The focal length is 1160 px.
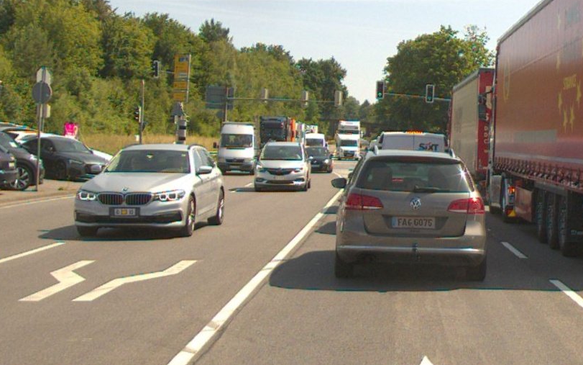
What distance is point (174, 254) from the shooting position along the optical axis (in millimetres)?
16360

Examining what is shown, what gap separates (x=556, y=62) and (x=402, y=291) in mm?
7138

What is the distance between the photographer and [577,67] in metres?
16.1

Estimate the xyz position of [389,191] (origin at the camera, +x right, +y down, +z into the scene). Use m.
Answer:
(1.07, 0.10, 12.73)

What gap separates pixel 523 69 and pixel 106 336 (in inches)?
573

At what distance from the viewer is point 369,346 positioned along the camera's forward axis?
28.9ft

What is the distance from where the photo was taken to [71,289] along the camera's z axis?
1253 centimetres

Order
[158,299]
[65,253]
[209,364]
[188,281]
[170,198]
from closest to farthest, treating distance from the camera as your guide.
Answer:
[209,364] < [158,299] < [188,281] < [65,253] < [170,198]

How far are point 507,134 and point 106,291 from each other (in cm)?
1459

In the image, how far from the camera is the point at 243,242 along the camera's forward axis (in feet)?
59.9

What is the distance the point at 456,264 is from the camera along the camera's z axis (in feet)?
43.1

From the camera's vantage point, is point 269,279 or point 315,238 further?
point 315,238

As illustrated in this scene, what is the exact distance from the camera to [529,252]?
17187 millimetres

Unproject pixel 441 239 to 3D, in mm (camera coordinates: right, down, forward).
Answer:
(1631, 590, 12575)

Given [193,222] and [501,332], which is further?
[193,222]

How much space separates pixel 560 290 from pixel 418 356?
4.44 meters

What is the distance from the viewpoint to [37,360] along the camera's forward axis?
8.45 meters

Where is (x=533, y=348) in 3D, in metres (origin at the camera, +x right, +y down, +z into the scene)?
(1.82, 1.20, 8.68)

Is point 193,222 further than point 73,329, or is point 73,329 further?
point 193,222

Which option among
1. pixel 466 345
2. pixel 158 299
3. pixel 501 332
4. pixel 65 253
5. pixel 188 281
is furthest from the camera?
pixel 65 253

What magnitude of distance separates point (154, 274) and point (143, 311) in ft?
9.88

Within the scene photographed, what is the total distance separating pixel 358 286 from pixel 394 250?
0.54 metres

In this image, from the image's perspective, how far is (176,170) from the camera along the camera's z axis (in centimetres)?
2106
